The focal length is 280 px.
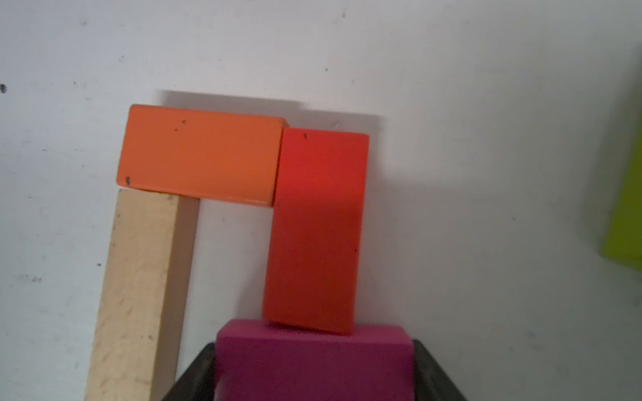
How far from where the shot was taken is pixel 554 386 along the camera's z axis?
9.4 cm

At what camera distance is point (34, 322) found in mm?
115

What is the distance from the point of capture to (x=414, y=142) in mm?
106

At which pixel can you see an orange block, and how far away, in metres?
(200,155), 0.098 metres

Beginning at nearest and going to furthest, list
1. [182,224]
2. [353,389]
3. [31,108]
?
[353,389] < [182,224] < [31,108]

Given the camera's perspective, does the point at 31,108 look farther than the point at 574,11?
Yes

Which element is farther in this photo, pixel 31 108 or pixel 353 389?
pixel 31 108

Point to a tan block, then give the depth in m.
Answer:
(139, 304), 0.097 m

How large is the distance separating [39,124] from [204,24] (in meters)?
0.087

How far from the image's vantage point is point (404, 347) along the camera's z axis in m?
0.084

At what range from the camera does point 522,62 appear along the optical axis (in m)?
0.104

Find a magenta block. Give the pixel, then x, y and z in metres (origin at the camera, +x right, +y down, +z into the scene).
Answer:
(313,381), at (-0.002, 0.048, 0.082)

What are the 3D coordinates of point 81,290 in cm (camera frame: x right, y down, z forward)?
(-9.9, 3.5, 11.4)

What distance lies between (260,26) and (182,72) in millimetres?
38

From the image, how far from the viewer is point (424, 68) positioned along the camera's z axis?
0.354 ft

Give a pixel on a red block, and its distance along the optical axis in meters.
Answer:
[315, 230], 0.092 meters

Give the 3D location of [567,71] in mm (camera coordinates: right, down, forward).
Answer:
(87, -43, 102)

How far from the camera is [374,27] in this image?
0.111 metres

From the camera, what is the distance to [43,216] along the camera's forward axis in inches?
4.67

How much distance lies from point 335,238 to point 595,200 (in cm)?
8.9

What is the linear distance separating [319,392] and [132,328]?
0.068 meters
